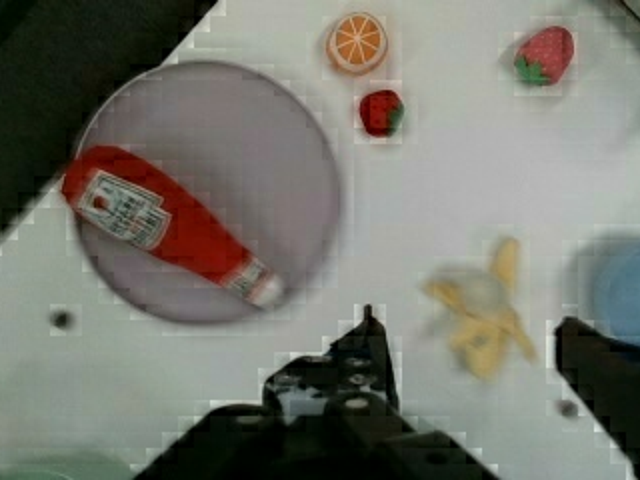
In this image, which is closer: the spot at (291, 29) or the spot at (61, 155)? Answer: the spot at (291, 29)
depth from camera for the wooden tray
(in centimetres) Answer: I can't find the wooden tray in this picture.
Give a pixel on a banana, and its distance along the optical axis in centimetres. Answer: (481, 309), 60.1 cm
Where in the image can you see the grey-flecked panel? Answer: The camera can't see the grey-flecked panel from here.
